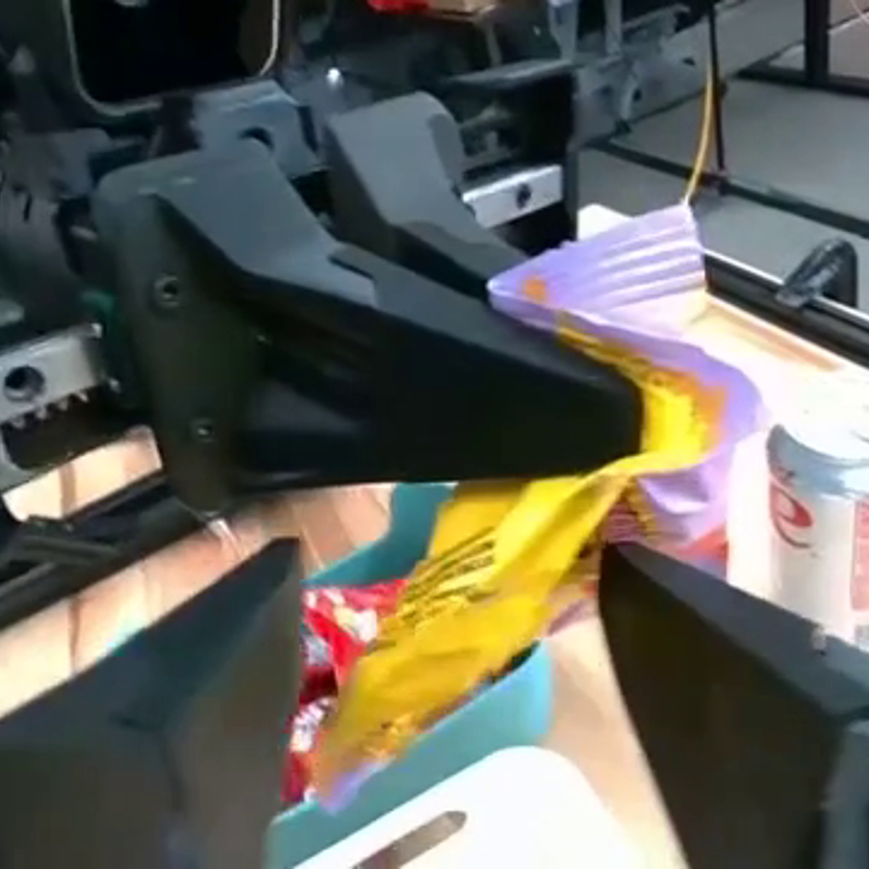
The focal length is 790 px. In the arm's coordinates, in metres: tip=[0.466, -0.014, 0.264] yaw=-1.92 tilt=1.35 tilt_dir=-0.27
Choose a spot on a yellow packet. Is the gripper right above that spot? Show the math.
Yellow packet: at (469, 616)
Going straight down, the gripper lands at: (468, 569)
Error right in the image: about 0.000 m
Error up in the image: about -0.011 m
Image right, in the arm's axes = (cos(yaw), sin(yaw)) = (cos(-1.92), sin(-1.92)) = (-0.342, -0.940)
Image up, in the arm's axes = (-sin(yaw), cos(yaw)) = (0.940, -0.342)
Move = error right * image right + error up * image up = 0.000 * (-0.342, -0.940) + (-0.011) * (0.940, -0.342) = (-0.010, 0.004) m
Goal = tip + move = (0.466, -0.014) + (-0.010, 0.004) = (0.456, -0.010) m
Length of the move = sqrt((-0.010)^2 + 0.004^2) = 0.011 m
Lined up (within 0.02 m)? 0.011 < 0.02, so yes
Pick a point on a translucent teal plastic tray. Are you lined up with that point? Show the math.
Translucent teal plastic tray: at (498, 722)
Going straight down, the gripper lands at: (468, 569)
Error right in the image: about -0.033 m, after correcting for the viewing angle (in raw pixels, the point is right of the landing spot)
Error up in the image: about 0.120 m, after correcting for the viewing angle (in raw pixels, the point is below the landing spot)
Image right, in the arm's axes = (cos(yaw), sin(yaw)) = (cos(-1.92), sin(-1.92)) = (-0.342, -0.940)
Image up, in the arm's axes = (-sin(yaw), cos(yaw)) = (0.940, -0.342)
Move = error right * image right + error up * image up = -0.033 * (-0.342, -0.940) + 0.120 * (0.940, -0.342) = (0.124, -0.010) m
Goal = tip + move = (0.466, -0.014) + (0.124, -0.010) = (0.590, -0.024) m
Length of the move = sqrt(0.124^2 + (-0.010)^2) = 0.124 m
Lined up (within 0.02 m)? 0.124 >= 0.02, so no
